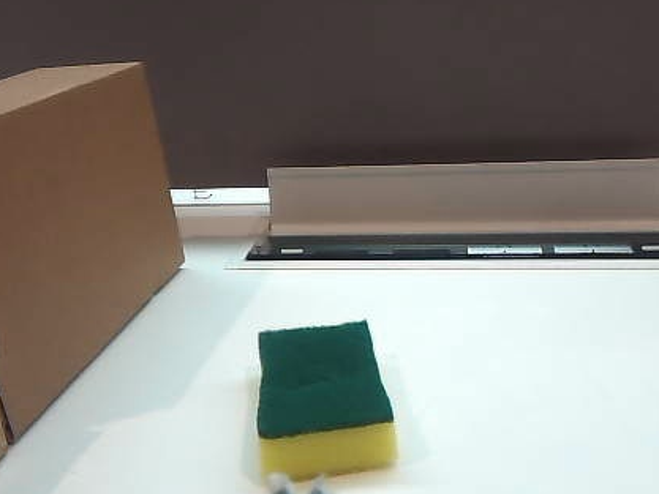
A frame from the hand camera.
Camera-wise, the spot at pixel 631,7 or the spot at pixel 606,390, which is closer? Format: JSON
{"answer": "spot at pixel 606,390"}

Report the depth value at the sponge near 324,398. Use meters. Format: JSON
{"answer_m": 0.386}

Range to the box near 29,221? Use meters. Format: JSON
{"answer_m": 0.431}

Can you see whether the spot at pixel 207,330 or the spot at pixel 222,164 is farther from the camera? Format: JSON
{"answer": "spot at pixel 222,164"}

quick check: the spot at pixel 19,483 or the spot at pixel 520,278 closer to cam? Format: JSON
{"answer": "spot at pixel 19,483"}

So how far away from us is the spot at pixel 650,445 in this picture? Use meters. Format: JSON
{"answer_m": 0.370}

